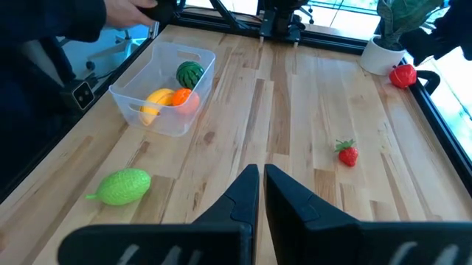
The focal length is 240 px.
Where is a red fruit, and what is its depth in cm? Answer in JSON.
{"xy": [402, 76], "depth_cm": 61.4}
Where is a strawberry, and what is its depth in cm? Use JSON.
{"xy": [348, 154], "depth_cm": 42.9}
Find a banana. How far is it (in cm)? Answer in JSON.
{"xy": [161, 96], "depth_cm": 43.5}
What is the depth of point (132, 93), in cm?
45.3
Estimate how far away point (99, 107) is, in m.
0.48
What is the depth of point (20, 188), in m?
0.35
